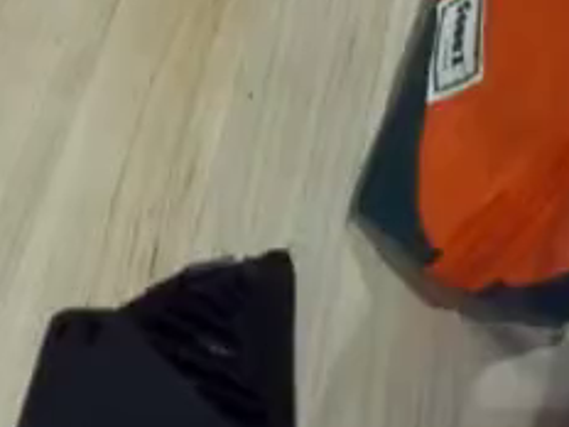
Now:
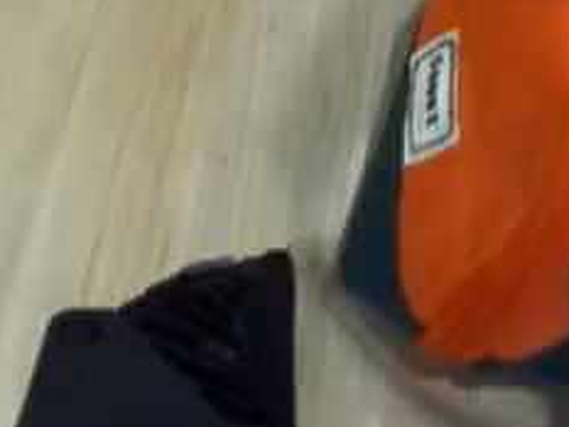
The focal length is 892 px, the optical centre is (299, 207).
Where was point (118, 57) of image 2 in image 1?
out of view
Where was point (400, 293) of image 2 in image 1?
[417, 218]
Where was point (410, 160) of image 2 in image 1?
[434, 97]
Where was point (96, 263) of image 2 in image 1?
[125, 182]
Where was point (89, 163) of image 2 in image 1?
[122, 87]
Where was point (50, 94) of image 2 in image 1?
[88, 22]
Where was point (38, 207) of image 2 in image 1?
[72, 124]
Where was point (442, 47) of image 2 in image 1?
out of view
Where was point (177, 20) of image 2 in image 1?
out of view
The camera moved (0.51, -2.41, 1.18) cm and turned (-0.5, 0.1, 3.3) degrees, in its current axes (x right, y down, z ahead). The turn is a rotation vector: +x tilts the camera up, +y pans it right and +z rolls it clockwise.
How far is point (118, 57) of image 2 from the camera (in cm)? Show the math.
Match in image 1: out of view, so can't triangulate
Depth by eye ≈ 29.4 cm
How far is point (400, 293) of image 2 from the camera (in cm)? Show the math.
Match in image 1: (417, 218)
Lens distortion: small
With the camera's turn undone = (417, 218) rotated by (0.5, -0.1, -3.3) degrees = (416, 203)
Disparity in y = 203 − 293 = -90 px
Pixels from centre = 203 − 207 = -4 px
Depth = (focal length × move down − pixels from centre × move ahead) ÷ disparity = (892 × (-2.41) − (-4) × 1.18) ÷ (-90) = (-2149.72 − (-4.72)) ÷ (-90) = -2145 ÷ (-90) = 23.8 cm
